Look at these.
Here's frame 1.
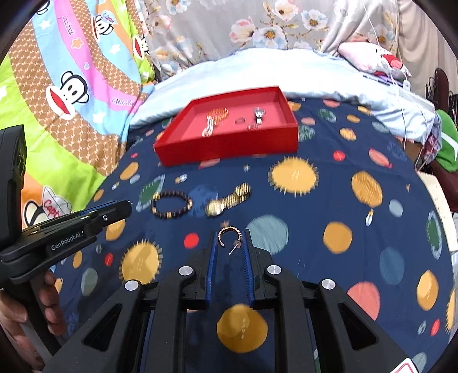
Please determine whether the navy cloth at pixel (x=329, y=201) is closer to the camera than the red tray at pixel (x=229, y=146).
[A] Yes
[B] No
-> A
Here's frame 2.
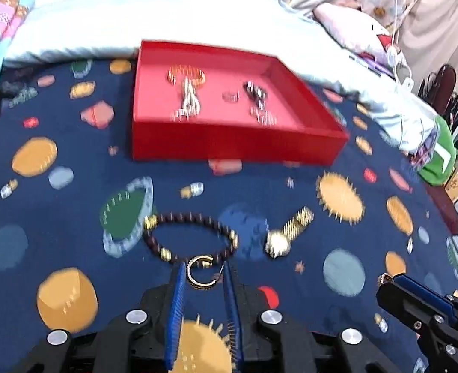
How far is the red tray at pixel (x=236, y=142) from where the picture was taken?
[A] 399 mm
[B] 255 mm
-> B
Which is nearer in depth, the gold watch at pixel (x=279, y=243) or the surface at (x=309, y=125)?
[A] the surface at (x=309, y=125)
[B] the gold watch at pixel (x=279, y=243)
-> B
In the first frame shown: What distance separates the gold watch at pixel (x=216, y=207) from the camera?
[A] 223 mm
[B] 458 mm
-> A
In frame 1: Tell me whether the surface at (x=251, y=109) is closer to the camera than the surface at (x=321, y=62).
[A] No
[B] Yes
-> B
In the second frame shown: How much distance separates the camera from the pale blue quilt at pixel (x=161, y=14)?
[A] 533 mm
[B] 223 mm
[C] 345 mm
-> A
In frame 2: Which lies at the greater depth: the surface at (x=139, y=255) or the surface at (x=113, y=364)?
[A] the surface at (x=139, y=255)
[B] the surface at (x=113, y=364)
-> A
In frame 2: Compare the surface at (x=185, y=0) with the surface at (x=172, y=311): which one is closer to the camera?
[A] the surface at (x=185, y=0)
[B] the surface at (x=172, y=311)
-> B
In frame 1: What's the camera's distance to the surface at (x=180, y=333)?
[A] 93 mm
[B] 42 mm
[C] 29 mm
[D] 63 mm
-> B
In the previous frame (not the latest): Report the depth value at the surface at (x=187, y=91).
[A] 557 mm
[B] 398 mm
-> A
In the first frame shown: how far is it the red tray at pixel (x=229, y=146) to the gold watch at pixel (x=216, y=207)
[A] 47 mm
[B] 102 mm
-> B
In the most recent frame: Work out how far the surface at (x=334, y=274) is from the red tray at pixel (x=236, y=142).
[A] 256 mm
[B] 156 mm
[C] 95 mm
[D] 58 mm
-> B
